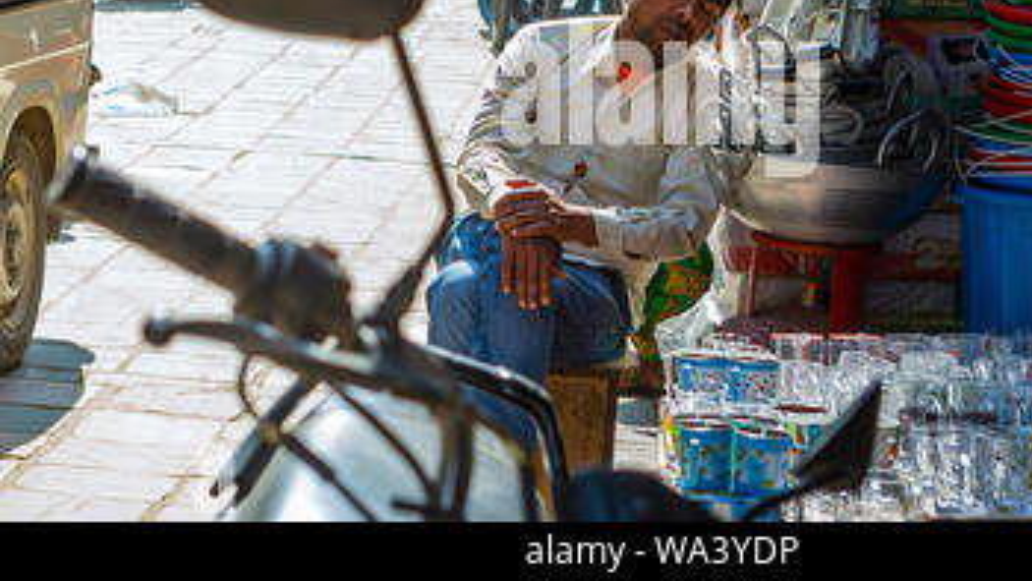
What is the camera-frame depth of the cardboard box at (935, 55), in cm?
613.3
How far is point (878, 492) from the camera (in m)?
3.752
